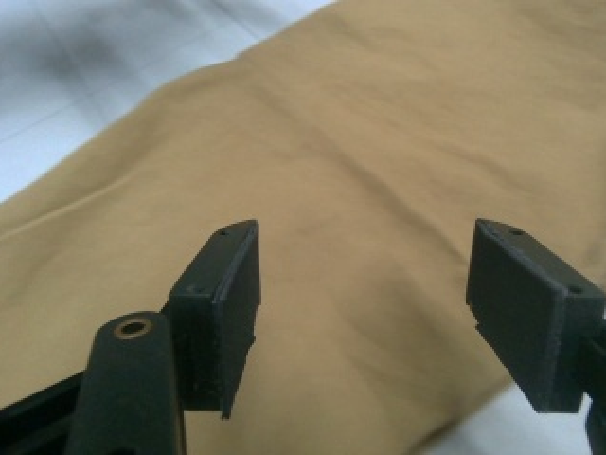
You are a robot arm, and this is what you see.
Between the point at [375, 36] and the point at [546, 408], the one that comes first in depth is the point at [546, 408].
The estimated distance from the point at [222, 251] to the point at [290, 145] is 95 mm.
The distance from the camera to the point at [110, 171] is 189 mm.
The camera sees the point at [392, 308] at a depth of 135 mm.
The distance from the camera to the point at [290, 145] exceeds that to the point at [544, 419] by 59 mm.
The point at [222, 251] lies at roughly 85 mm from the camera.
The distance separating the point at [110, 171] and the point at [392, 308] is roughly 138 mm.
